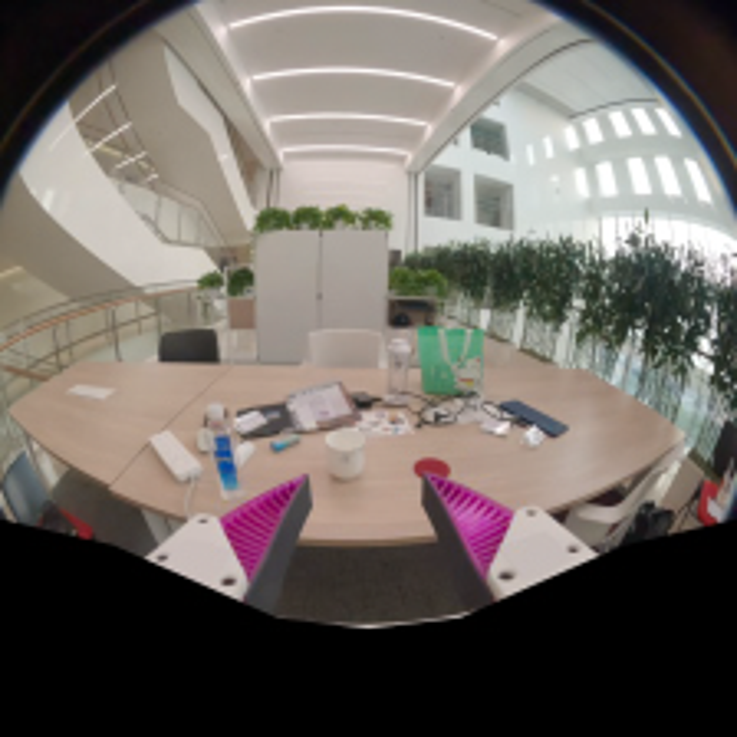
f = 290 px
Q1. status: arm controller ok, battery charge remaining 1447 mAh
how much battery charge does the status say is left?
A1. 1447 mAh

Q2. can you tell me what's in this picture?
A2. a gripper with pink-ribbed fingers faces a wooden table scattered with a mug, bottles, cables and a green bag, in a bright atrium with lots of plants.

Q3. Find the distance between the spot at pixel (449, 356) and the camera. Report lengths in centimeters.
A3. about 105.7 centimeters

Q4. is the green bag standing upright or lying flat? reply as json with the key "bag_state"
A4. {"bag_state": "upright"}

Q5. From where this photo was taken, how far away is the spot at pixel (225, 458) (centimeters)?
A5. about 50.5 centimeters

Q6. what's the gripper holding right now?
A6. nothing, it's empty

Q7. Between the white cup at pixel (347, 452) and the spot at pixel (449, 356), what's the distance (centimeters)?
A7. about 62.5 centimeters

